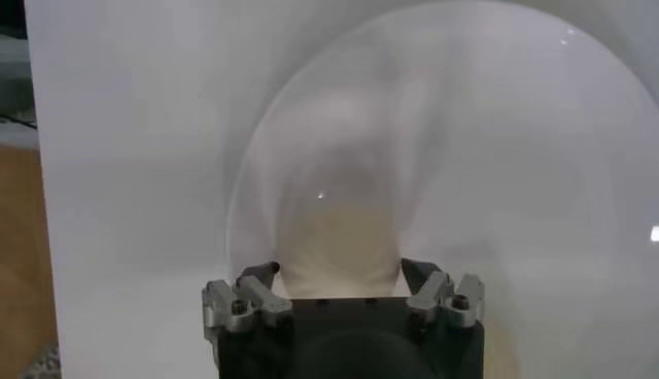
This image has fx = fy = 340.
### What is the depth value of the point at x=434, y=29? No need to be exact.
About 22 cm.

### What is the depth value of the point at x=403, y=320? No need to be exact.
About 15 cm.

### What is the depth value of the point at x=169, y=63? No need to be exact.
About 24 cm.

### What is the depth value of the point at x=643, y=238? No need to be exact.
About 25 cm.

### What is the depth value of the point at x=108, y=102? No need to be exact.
About 24 cm.

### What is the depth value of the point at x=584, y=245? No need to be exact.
About 25 cm.

